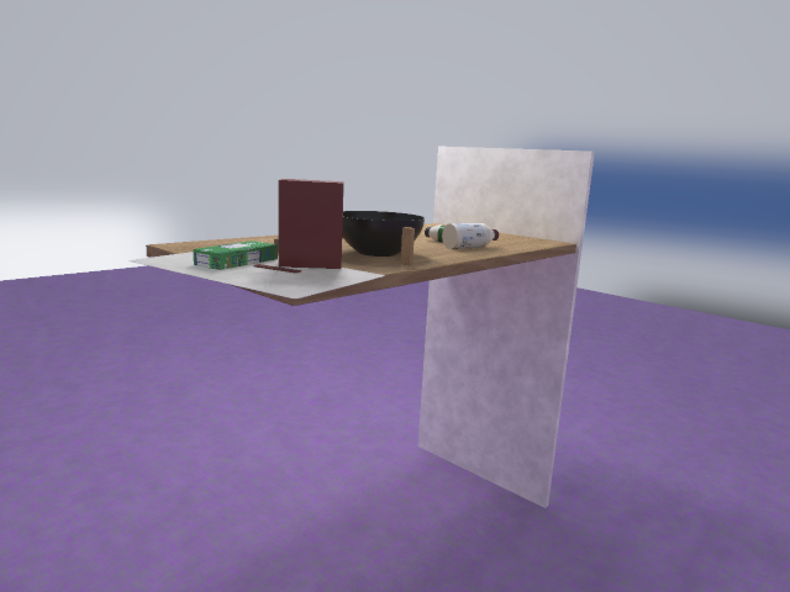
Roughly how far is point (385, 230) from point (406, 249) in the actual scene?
69 mm.
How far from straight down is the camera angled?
76 degrees.
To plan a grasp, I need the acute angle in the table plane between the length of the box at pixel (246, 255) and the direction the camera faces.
29 degrees.
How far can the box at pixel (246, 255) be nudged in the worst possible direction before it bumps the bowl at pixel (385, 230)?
159 mm.
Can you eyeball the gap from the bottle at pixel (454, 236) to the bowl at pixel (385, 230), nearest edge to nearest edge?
117 mm.
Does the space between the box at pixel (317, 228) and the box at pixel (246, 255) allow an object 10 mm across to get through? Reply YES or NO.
YES.
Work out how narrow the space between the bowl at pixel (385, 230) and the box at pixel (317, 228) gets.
60 mm.
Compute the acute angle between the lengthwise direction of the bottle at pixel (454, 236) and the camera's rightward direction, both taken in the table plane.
31 degrees.
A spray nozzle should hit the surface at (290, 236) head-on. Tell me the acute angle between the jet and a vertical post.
90 degrees.
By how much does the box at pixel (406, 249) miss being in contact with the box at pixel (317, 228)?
129 mm.
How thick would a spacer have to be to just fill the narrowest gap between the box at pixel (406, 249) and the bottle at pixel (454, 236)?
261 mm.
